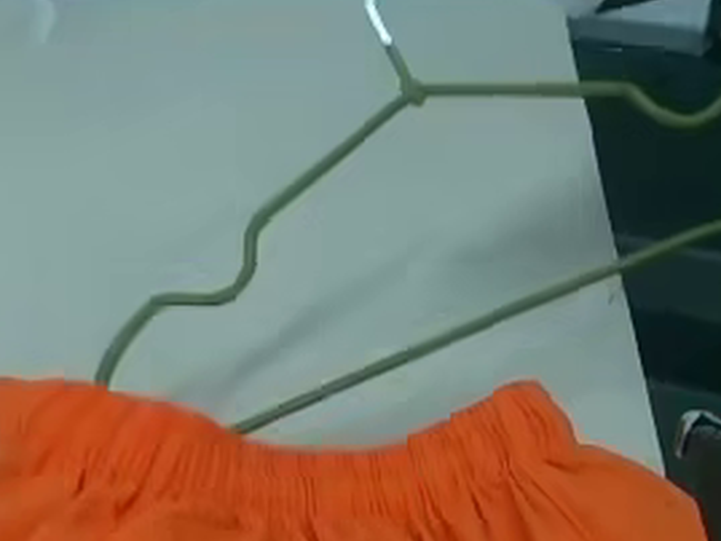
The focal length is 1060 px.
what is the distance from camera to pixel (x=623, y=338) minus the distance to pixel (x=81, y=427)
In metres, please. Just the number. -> 0.074
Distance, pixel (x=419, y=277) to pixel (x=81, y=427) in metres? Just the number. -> 0.166
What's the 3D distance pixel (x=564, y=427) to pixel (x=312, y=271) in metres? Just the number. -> 0.165
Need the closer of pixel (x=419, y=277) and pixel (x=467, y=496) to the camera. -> pixel (x=467, y=496)
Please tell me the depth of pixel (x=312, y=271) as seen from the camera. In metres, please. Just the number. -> 0.446
